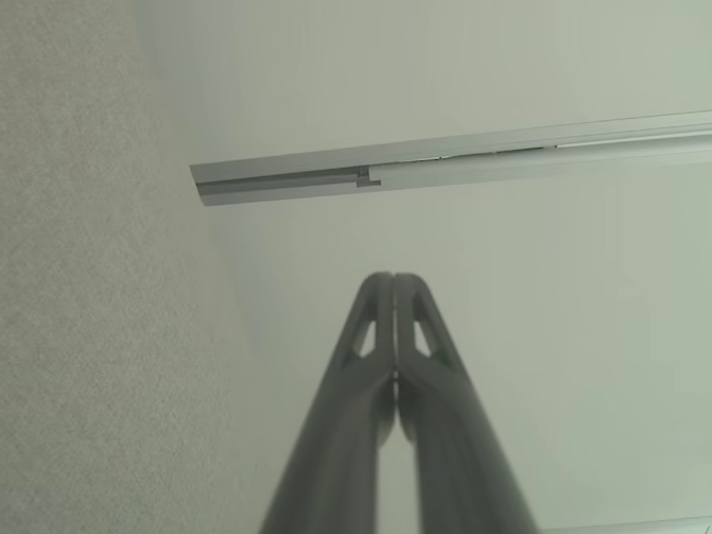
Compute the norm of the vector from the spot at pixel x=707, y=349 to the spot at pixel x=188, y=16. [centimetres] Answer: 104.4 cm.
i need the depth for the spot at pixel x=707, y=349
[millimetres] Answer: 947 mm.
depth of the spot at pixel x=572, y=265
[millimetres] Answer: 846 mm.
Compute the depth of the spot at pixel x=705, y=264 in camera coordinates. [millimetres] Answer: 843 mm.
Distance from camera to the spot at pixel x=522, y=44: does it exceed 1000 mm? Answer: No.
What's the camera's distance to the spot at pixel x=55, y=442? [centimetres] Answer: 21.2 cm.
